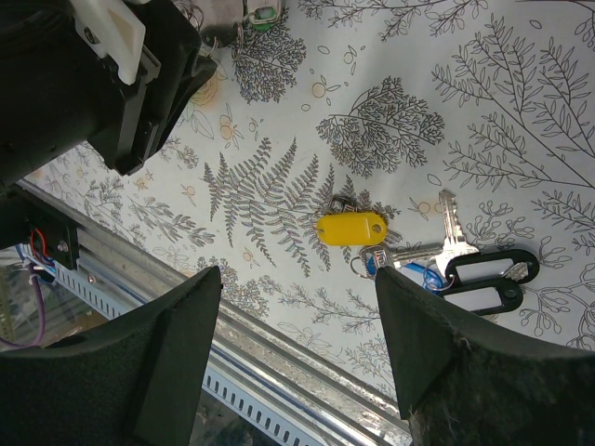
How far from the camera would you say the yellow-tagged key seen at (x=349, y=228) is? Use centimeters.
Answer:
23.7
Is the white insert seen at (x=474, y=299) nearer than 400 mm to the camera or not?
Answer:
Yes.
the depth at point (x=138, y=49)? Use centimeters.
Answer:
12.5
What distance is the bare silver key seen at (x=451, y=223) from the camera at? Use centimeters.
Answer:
20.9
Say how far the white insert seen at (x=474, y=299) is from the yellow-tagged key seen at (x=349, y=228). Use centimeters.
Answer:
8.6
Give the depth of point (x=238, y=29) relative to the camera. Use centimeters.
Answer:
23.4
